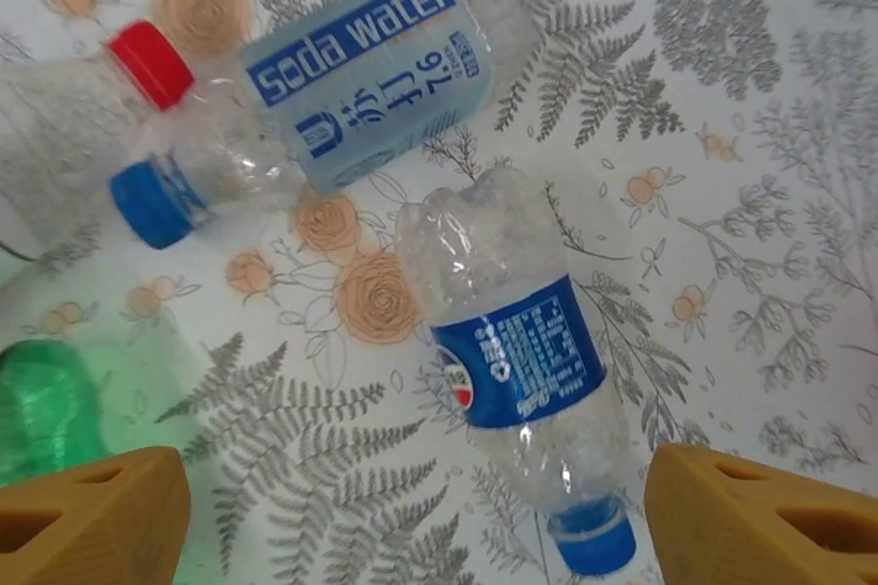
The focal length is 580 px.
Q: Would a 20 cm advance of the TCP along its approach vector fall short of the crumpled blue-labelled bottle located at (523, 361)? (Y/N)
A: N
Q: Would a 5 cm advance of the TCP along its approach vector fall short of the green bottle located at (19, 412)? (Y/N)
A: Y
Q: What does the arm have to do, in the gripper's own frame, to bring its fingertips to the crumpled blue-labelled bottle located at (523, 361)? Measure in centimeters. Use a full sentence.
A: Move the gripper 3.7 cm right, 4.4 cm down and 9.2 cm forward.
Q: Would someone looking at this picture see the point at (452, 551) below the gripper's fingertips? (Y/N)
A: Y.
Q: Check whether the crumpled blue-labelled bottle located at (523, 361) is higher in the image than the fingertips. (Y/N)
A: Y.
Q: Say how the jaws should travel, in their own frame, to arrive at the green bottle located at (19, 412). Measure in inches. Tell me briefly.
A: You'd move 5.2 in left, 2.2 in down and 3.1 in forward.
